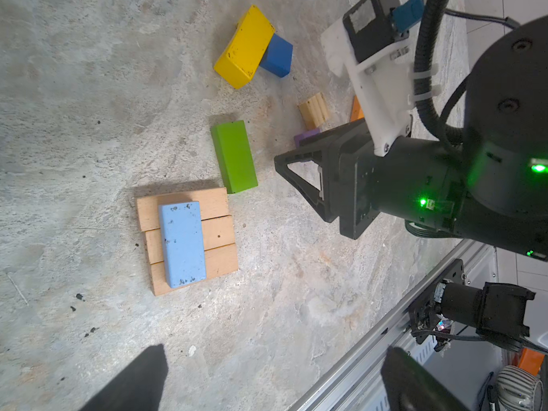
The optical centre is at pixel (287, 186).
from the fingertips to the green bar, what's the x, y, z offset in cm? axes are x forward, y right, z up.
(15.1, -4.2, 11.1)

